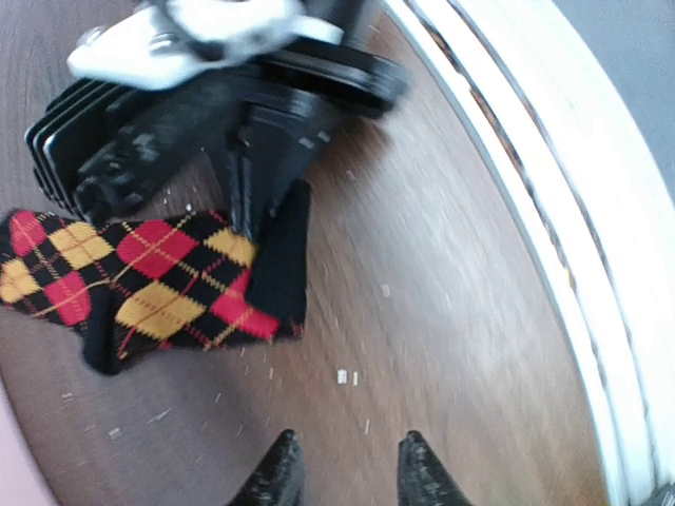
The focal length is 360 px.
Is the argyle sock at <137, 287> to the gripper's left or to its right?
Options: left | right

left

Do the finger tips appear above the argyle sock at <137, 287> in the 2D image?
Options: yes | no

no

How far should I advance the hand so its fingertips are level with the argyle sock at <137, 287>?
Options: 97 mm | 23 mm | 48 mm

97 mm

